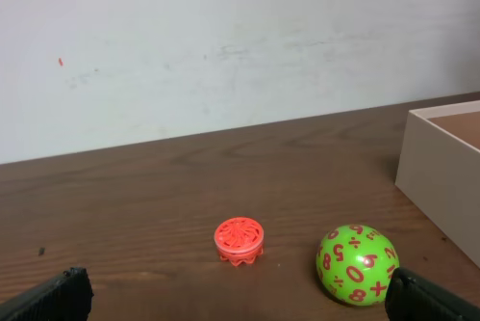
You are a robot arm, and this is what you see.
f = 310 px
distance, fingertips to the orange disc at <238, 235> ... 228 mm
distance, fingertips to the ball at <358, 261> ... 171 mm
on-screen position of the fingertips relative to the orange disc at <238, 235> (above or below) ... below
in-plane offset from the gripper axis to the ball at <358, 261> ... right: 95 mm, down: 90 mm
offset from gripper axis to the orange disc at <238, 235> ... right: 5 mm, down: 126 mm
